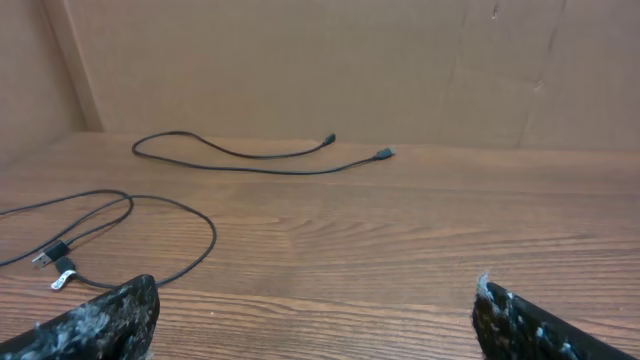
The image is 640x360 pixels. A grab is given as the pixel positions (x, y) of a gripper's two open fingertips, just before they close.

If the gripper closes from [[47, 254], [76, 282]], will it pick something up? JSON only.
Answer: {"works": true}

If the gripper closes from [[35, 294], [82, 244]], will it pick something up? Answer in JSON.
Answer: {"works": false, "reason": "slips"}

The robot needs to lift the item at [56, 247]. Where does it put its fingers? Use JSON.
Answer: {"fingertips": [[33, 255], [86, 281]]}

